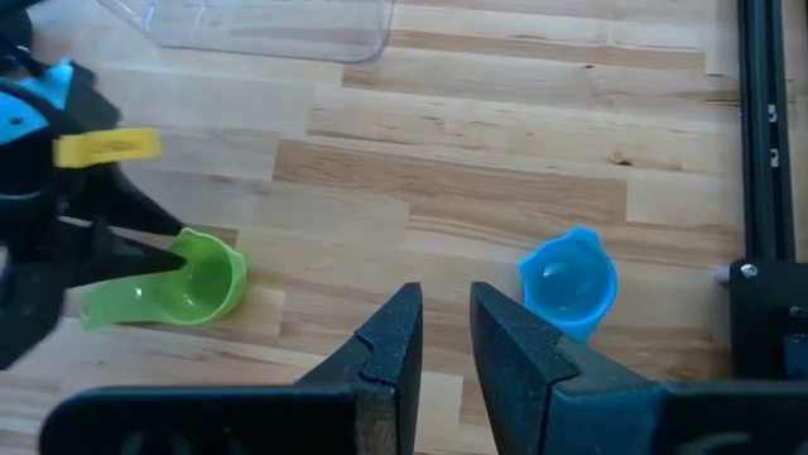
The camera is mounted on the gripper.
I'm aiming for the blue cup: left or right from here?
right
Please tell me the depth of the blue cup as seen from the camera. In cm, please.
29 cm
